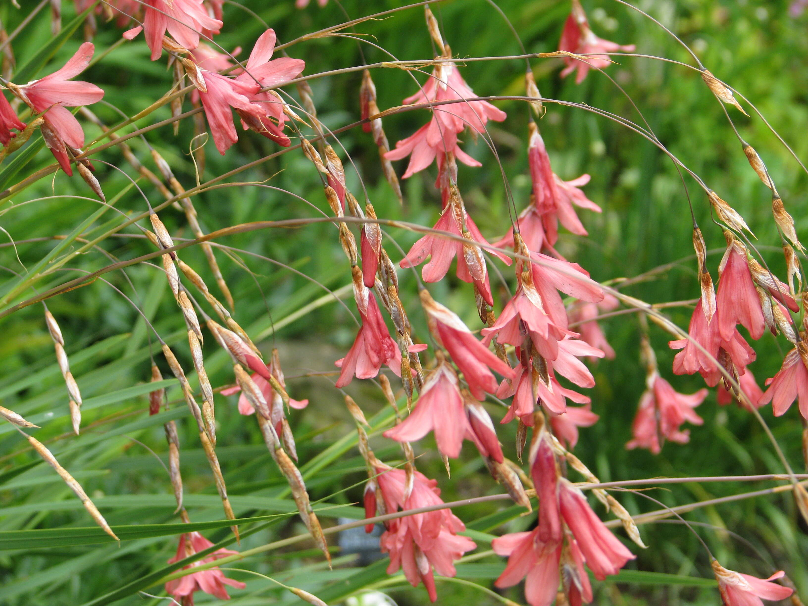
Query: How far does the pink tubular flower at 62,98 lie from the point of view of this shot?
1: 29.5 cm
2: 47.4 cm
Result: 1
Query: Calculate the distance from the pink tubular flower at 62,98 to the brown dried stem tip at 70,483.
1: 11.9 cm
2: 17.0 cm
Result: 1
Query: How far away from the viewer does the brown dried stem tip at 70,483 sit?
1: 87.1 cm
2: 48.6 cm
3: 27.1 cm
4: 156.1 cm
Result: 3
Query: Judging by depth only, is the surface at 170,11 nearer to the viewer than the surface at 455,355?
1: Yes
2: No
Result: 2
